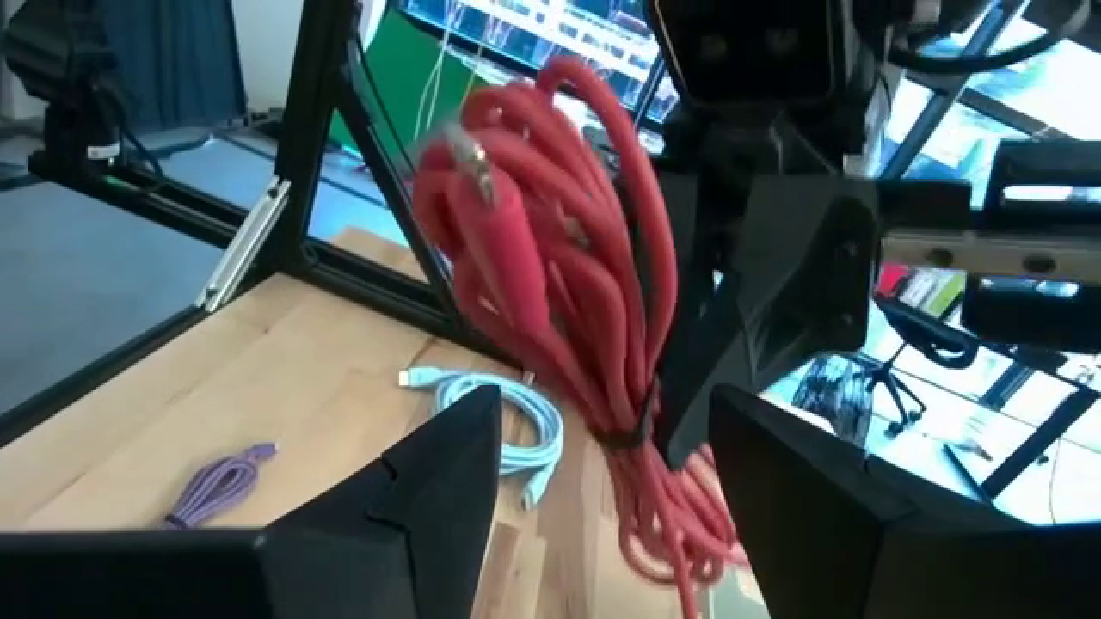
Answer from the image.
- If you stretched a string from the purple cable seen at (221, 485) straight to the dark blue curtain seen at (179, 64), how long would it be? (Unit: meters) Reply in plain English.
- The Euclidean distance from the purple cable seen at (221, 485) to the dark blue curtain seen at (179, 64) measures 2.949 m.
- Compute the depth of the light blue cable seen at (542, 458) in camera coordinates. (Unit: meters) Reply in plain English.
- Measured from the camera, the light blue cable seen at (542, 458) is 0.505 m away.
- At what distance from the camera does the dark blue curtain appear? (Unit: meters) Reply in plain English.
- The picture puts the dark blue curtain at a depth of 2.555 m.
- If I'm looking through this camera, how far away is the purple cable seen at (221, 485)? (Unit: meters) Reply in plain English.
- In camera coordinates, the purple cable seen at (221, 485) has a depth of 0.374 m.
